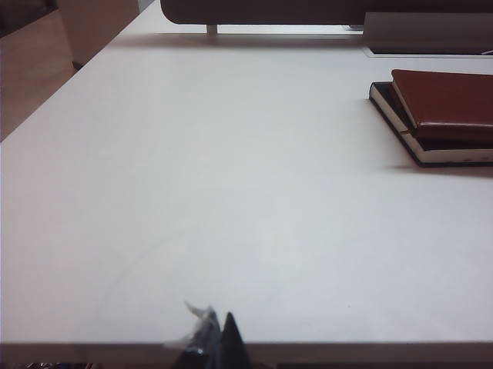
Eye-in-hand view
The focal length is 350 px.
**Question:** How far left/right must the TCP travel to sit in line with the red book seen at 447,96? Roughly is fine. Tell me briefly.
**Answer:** 0.23m right or so.

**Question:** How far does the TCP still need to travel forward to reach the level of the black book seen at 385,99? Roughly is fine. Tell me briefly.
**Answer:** 0.38m or so.

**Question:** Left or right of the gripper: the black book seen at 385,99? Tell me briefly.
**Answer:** Right, as far as I can tell.

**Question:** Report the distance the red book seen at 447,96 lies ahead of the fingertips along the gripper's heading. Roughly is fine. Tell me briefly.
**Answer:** I'd say 0.34m.

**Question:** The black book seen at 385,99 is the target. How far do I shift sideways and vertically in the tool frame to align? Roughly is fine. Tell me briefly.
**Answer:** Move the gripper 0.17m right and 0.04m down.

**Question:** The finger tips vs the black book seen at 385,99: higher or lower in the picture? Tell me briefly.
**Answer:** In the picture, the finger tips appear lower than the black book seen at 385,99.

